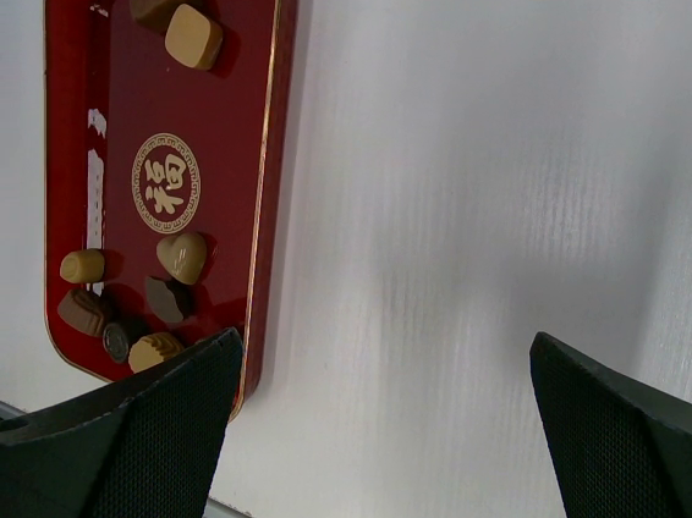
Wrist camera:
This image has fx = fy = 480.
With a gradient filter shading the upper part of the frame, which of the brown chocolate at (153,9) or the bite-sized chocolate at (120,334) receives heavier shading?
The brown chocolate
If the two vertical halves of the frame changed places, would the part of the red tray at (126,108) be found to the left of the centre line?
No
